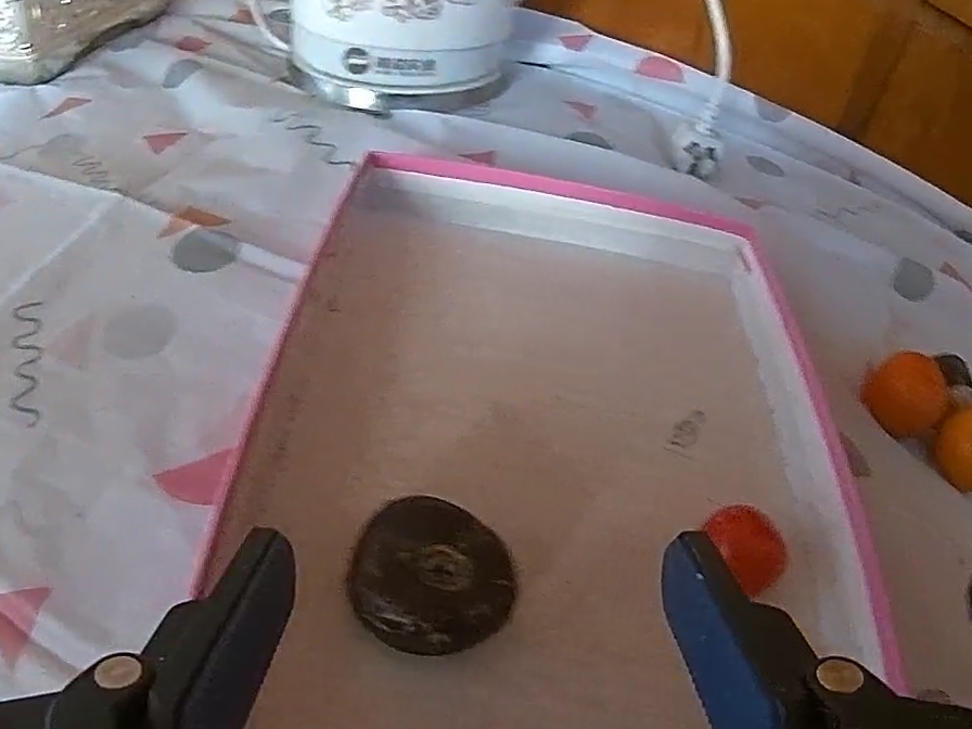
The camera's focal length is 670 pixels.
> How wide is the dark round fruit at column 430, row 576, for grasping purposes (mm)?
That'd be about 42 millimeters.
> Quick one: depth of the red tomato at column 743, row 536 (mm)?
Looks like 178 millimeters.
